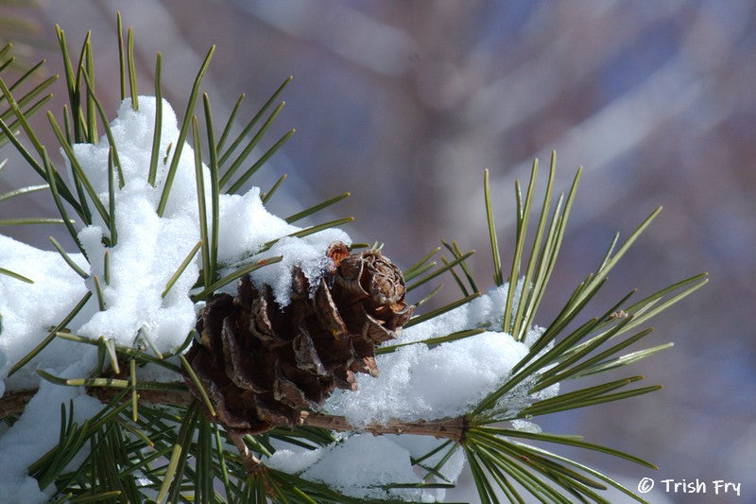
Find the distance between the brown pine cone at (x=296, y=340) and the camera.

21.7 cm.

Looking at this photo, what's the depth of the surface at (x=395, y=397)?

24.1 cm.

I want to know how far the surface at (x=12, y=375) is from the camera.

22.8 cm.

Does the gap between the lens and the surface at (x=109, y=313) exceed 10 cm?

Yep.

i need the depth for the surface at (x=275, y=397)

22.0 cm.

